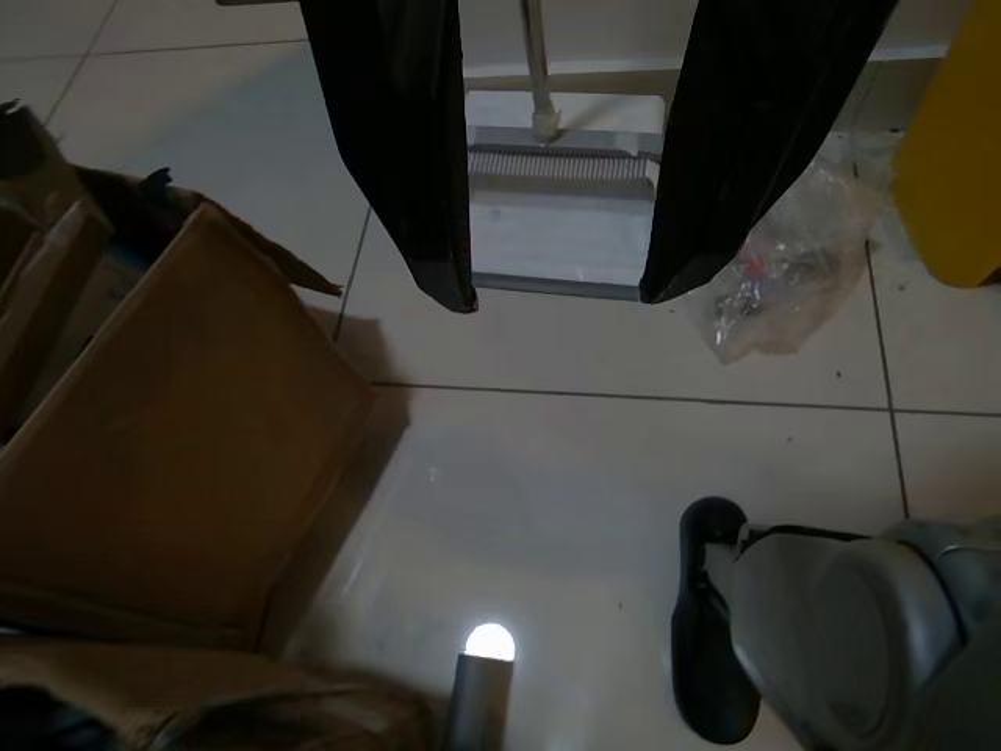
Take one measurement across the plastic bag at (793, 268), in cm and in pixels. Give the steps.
Physical size ≈ 20.6 cm
Edge pixels: (715, 352), (869, 188)
Size in pixels = √((869 − 715)² + (352 − 188)²) = 225 px
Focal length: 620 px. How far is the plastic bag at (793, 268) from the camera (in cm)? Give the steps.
Distance = focal length × physical size ÷ size in pixels = 620 × 20.6 ÷ 225 = 56.8 cm
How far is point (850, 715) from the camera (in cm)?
22.2
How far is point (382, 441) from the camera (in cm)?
63.0
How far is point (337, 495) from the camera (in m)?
0.612
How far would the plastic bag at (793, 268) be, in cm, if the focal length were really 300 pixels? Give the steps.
Distance = focal length × physical size ÷ size in pixels = 300 × 20.6 ÷ 225 = 27.5 cm
